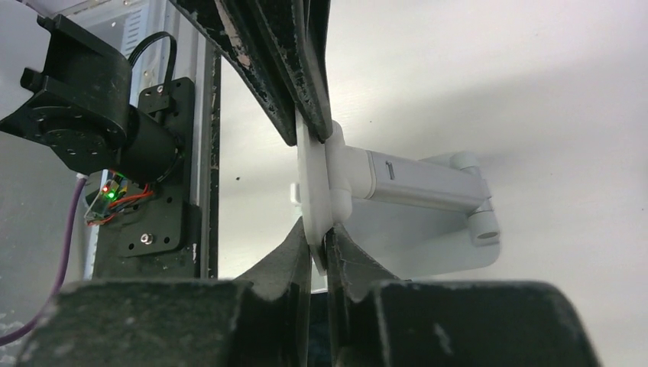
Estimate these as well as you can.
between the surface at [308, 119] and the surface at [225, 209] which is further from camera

the surface at [225, 209]

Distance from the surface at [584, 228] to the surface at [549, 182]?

about 3.9 centimeters

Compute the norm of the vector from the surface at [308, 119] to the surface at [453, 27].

about 27.1 centimeters

